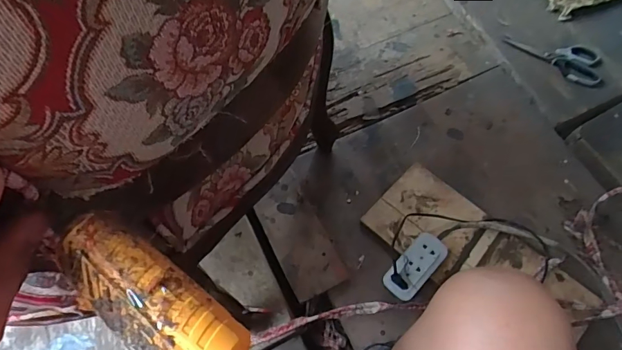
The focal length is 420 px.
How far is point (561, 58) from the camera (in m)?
0.926
